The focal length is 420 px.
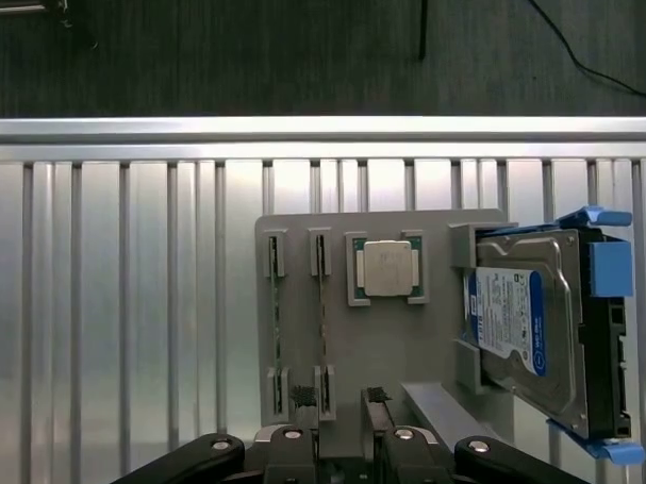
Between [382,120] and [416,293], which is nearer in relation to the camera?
[416,293]

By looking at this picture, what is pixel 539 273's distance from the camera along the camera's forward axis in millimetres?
231

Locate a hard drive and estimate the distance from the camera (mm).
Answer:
(528,323), 243 mm

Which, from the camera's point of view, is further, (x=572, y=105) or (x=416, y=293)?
(x=572, y=105)

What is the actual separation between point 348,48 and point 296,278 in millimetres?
1075

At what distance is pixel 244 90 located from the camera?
1.196 meters

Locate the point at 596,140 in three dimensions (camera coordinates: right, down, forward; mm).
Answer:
(243, -90, 371)

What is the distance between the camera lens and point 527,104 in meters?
1.251

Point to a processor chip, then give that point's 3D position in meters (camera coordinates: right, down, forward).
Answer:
[387, 268], at (0.051, 0.021, 0.331)

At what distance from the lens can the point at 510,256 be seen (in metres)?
0.263

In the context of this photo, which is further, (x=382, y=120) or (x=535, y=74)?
(x=535, y=74)

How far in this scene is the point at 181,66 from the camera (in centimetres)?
119.0

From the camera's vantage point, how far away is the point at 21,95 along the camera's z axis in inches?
45.57

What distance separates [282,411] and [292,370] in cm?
3.2

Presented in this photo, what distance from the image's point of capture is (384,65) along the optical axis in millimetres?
1233

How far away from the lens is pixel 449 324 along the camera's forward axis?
13.58 inches

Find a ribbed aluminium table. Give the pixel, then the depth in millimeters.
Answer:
(108,302), 342 millimeters

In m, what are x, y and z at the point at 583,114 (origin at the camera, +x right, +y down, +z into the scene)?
(0.787, -0.386, 1.260)

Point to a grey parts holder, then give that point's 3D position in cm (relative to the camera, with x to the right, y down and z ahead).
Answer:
(406, 351), at (6.8, 8.9, 34.2)

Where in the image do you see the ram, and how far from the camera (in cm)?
(323, 312), 33.6 cm

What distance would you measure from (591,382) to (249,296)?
23.9cm

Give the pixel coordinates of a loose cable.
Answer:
[577,62]

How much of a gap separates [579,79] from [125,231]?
1.406m
